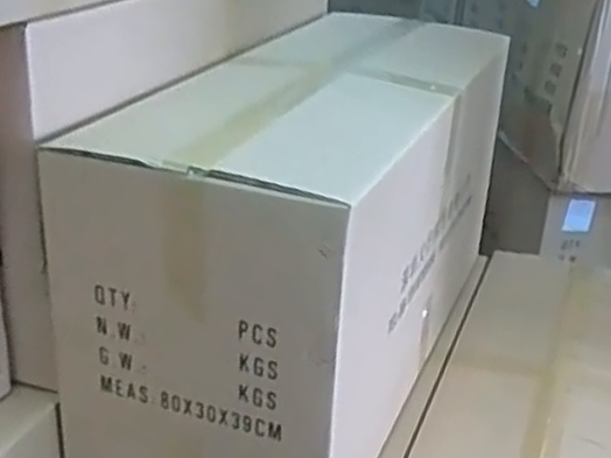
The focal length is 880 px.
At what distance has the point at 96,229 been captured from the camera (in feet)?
2.693

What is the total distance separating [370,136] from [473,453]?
0.408 m

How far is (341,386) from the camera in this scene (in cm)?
80.7

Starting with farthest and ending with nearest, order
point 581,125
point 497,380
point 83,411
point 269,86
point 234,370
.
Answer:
point 581,125, point 497,380, point 269,86, point 83,411, point 234,370

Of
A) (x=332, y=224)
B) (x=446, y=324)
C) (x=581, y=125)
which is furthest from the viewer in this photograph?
(x=581, y=125)

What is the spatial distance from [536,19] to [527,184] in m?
0.324

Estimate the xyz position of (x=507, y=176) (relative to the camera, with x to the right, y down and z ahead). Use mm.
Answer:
(407, -105, 1753)

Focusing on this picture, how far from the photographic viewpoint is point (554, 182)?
1592 millimetres

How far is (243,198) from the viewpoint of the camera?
75.1 centimetres

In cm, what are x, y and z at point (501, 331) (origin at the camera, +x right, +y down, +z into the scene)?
(29.1, 15.2, 128.4)

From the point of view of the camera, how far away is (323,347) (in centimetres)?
77.1

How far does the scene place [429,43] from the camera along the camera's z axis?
1.228 metres

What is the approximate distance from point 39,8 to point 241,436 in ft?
1.422

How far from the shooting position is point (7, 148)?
0.829m

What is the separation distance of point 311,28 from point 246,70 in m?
0.262

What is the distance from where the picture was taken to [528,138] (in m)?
1.632

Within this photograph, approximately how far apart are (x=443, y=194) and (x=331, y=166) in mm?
323

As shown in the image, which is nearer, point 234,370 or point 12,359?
point 234,370

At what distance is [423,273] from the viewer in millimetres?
1076

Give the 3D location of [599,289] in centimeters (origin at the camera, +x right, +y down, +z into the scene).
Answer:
(48.7, 10.0, 142.9)

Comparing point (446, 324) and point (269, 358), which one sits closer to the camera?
point (269, 358)

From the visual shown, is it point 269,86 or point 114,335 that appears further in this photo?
point 269,86

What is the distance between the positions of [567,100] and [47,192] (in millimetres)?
973
